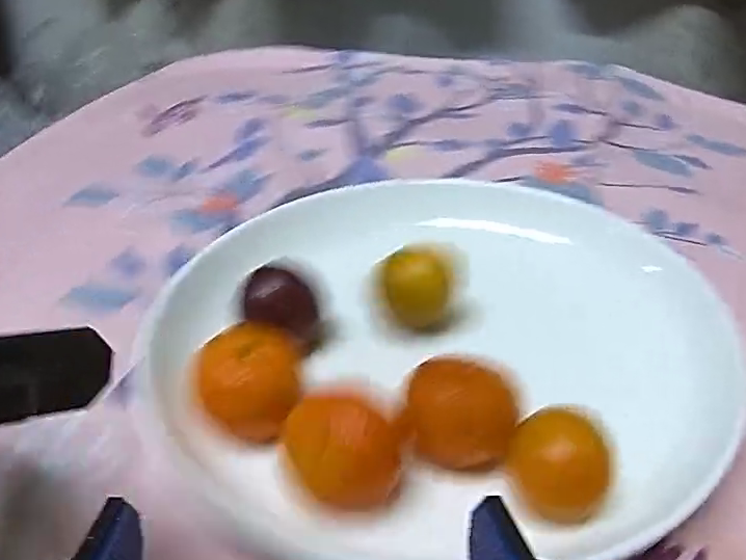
If the arm picks up the big mandarin @ x=341, y=447 and sets it down on the round orange citrus fruit @ x=560, y=465, is its sideways motion in the image leftward?
=> No
Pushing the round orange citrus fruit @ x=560, y=465 rightward: does that bring it nearer the image centre?
=> No
